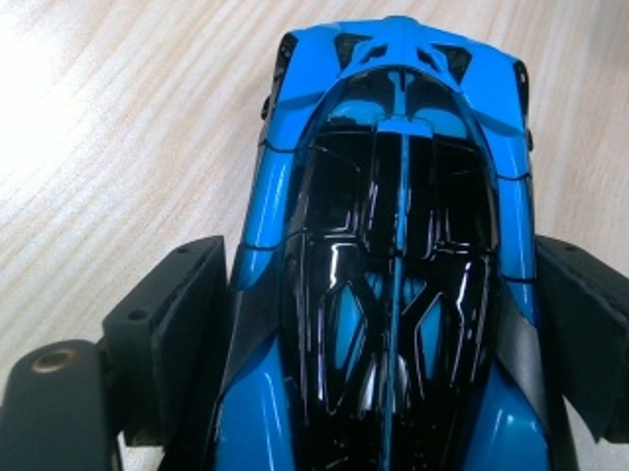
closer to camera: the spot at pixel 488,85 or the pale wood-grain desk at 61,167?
spot at pixel 488,85
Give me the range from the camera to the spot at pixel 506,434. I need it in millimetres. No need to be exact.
64
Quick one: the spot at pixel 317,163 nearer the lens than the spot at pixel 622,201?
yes
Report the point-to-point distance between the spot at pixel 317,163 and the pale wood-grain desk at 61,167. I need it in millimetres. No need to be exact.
86
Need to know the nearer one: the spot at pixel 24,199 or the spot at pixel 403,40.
spot at pixel 403,40
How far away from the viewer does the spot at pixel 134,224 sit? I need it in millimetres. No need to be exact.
118
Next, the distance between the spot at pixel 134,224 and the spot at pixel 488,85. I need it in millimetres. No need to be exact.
97
